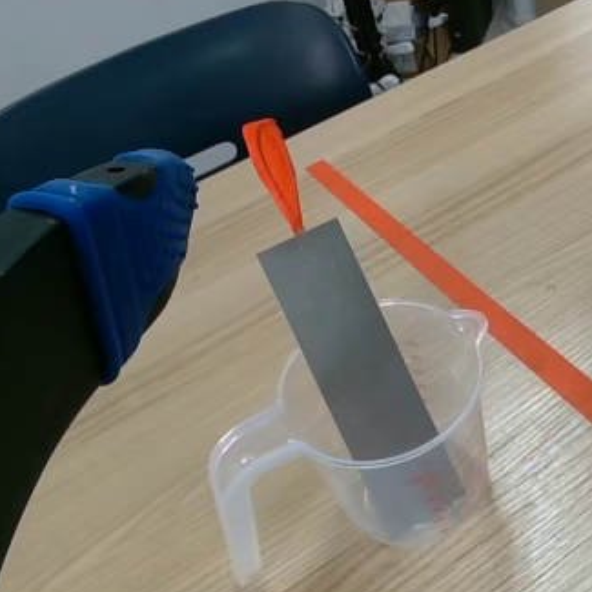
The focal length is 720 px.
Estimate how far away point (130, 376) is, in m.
0.478
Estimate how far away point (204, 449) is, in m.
0.416
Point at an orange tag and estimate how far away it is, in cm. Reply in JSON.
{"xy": [270, 153], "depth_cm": 34.9}
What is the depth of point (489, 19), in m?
2.593
